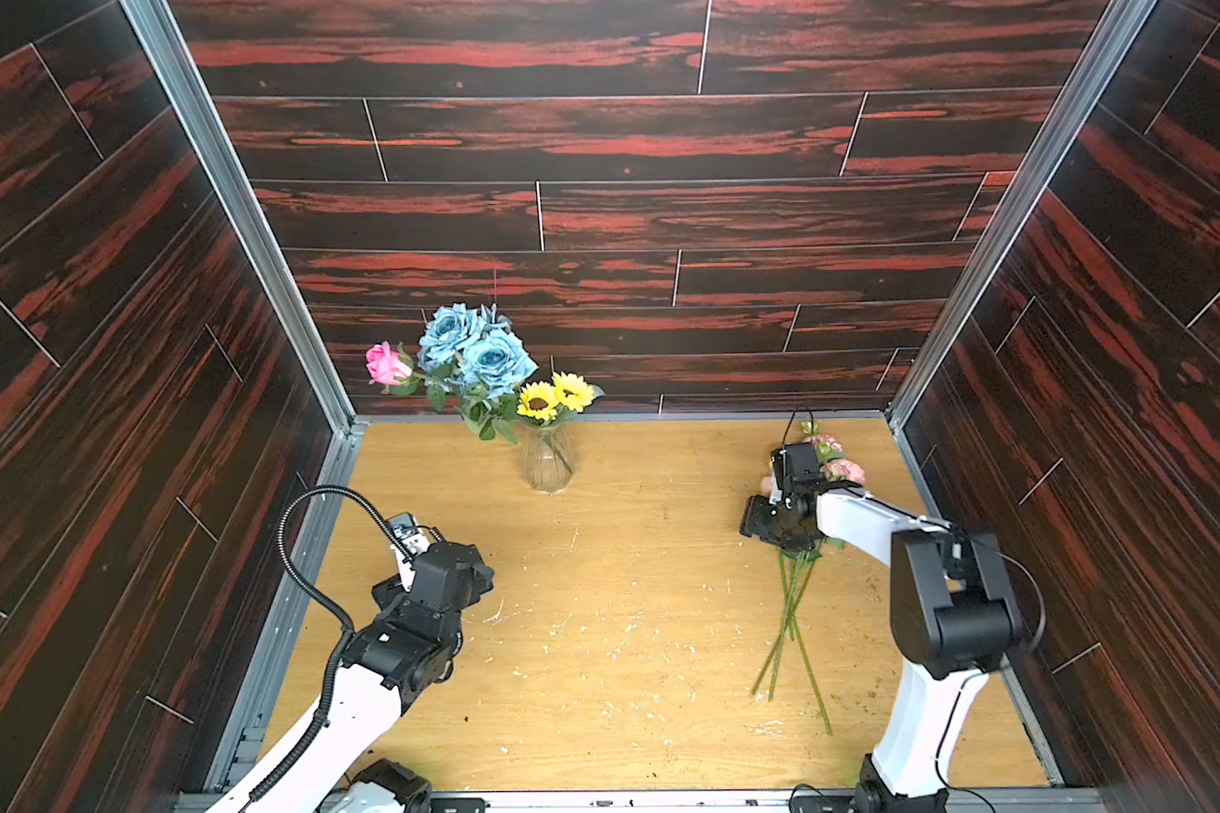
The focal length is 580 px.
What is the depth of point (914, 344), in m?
1.12
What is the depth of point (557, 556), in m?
1.01
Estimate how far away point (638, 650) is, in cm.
90.6
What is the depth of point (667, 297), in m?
1.02
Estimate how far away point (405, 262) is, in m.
0.97
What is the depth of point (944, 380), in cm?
110.1
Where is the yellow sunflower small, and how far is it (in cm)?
(574, 391), 96.0 cm
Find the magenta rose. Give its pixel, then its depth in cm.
(386, 366), 74.4 cm
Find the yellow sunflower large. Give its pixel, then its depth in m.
(537, 400), 0.974 m
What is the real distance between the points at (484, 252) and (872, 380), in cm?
81.0
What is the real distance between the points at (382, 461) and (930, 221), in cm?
105.9
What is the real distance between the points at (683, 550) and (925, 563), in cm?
51.3
